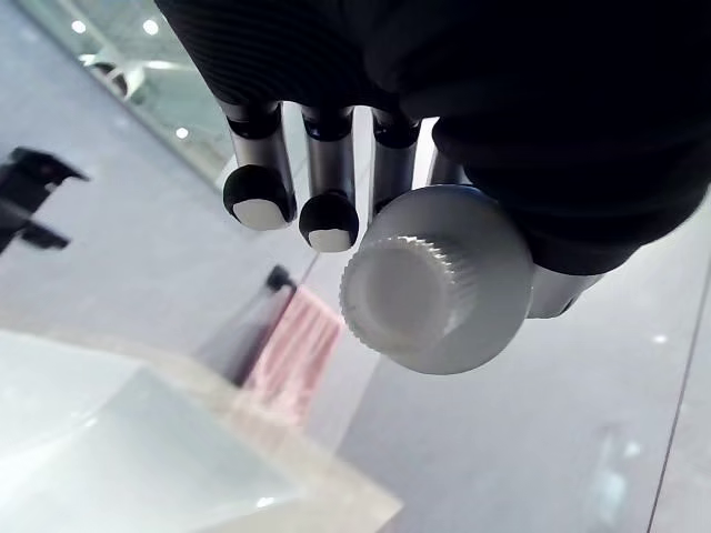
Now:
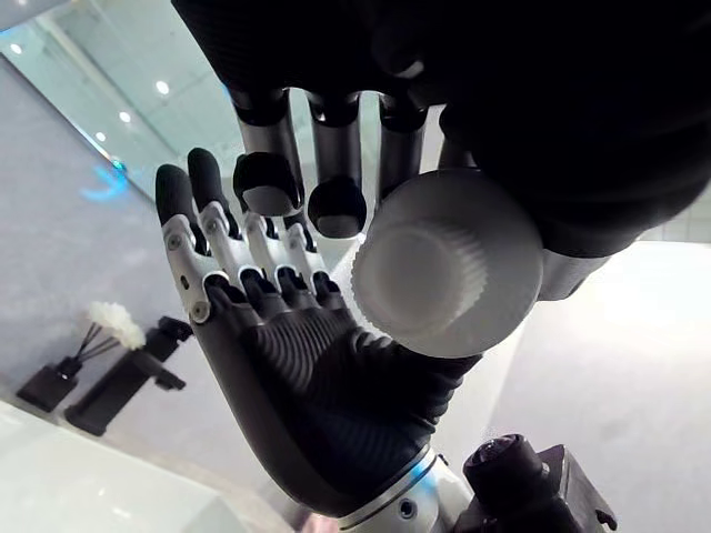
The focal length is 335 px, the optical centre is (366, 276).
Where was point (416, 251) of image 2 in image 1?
moved
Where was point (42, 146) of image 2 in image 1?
out of view
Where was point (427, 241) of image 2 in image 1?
moved
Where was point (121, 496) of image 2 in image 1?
[5, 378]
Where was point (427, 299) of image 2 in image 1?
moved
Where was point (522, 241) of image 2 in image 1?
on the gripper
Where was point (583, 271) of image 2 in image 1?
on the gripper
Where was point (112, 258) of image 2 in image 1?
out of view
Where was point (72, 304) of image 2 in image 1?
out of view
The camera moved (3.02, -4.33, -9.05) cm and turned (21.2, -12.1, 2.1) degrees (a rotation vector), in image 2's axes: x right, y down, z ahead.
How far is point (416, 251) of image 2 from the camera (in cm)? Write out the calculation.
Same point in image 1: it moved, so can't triangulate
Depth by eye ≈ 8.1 cm
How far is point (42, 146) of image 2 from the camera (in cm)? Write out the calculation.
Same point in image 1: out of view, so can't triangulate
Depth by eye ≈ 40.9 cm
